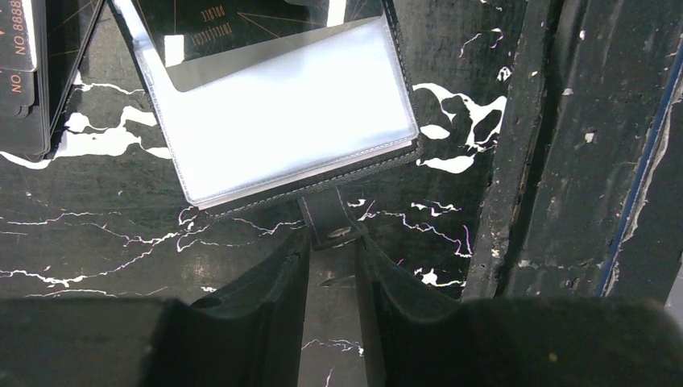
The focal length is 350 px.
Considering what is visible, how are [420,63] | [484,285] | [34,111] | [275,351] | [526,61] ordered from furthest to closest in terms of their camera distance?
1. [484,285]
2. [526,61]
3. [420,63]
4. [34,111]
5. [275,351]

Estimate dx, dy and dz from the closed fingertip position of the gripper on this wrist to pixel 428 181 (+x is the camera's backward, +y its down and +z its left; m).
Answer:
(-0.022, -0.025, -0.049)

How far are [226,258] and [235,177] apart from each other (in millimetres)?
46

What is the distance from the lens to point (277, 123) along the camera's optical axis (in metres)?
0.135

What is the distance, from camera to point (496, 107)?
0.167 metres

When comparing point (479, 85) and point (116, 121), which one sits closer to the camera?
point (116, 121)

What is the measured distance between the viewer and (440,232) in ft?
0.596

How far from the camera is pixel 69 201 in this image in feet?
0.467

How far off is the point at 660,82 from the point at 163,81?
0.799 ft

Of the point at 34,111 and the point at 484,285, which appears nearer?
the point at 34,111

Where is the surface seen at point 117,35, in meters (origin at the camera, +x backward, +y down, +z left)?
(-0.129, -0.060, 0.082)

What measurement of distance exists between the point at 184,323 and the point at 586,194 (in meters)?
0.228

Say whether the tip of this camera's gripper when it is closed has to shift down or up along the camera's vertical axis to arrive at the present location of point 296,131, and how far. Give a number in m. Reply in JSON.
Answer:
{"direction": "up", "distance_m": 0.043}

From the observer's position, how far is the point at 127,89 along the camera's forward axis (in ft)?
0.443

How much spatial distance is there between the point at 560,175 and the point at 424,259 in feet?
0.295

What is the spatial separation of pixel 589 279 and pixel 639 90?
0.368ft

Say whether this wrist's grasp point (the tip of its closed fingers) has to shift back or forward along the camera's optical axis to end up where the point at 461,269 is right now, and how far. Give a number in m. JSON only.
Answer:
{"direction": "forward", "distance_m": 0.042}

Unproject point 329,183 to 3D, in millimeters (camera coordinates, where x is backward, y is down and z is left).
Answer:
(-150, -6, 3)

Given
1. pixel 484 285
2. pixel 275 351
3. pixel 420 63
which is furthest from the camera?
pixel 484 285

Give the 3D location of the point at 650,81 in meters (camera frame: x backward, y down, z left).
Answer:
(-0.183, -0.061, -0.167)

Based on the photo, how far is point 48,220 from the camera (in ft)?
0.469

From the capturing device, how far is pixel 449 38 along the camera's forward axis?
0.154m

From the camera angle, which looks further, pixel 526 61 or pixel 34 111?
pixel 526 61

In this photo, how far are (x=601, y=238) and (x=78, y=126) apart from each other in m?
0.276

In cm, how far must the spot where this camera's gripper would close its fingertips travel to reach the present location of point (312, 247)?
2.2

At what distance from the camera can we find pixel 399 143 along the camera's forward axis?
0.144m

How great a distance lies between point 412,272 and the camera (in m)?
0.186
